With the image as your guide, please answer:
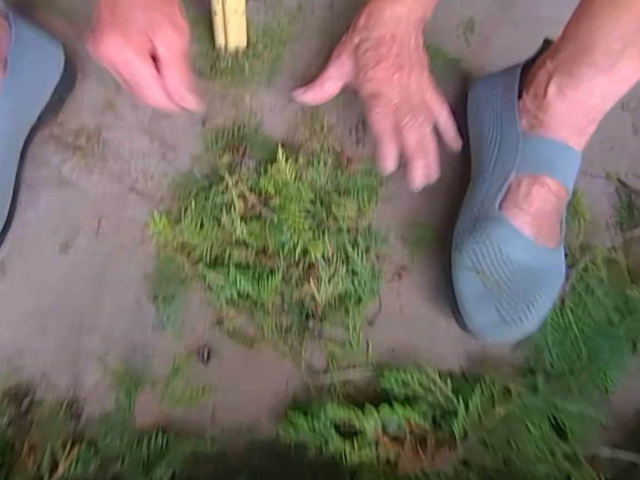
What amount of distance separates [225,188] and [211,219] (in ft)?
0.090

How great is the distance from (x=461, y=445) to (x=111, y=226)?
30.9 centimetres

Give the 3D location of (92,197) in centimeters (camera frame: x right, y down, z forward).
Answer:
(-19.2, -3.6, 34.8)

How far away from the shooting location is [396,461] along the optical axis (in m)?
0.274

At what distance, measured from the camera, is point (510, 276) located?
29.4 centimetres

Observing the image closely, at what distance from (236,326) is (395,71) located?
23.8 cm

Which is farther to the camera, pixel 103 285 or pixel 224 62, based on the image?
pixel 224 62

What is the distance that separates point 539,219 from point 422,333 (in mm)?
118

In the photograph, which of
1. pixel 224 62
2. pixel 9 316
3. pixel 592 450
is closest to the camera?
pixel 592 450

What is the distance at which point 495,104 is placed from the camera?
33.9cm

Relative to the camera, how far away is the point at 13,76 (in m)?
0.322

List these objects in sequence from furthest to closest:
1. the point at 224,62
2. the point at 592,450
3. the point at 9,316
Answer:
1. the point at 224,62
2. the point at 9,316
3. the point at 592,450

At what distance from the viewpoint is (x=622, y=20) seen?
0.251 metres

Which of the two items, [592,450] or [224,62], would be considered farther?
[224,62]

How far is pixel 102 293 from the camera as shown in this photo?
0.321 meters

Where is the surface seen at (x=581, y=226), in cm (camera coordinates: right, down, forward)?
(22.0, -1.1, 36.1)

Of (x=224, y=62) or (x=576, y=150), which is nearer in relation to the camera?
(x=576, y=150)

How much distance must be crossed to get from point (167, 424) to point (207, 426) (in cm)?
2.7

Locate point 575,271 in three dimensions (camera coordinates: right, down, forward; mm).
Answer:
(208, 26, 347)

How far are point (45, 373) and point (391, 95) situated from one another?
33.2 cm

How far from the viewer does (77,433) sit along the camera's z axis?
0.908ft

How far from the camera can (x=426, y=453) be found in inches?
10.70

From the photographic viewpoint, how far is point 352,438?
27.9 centimetres
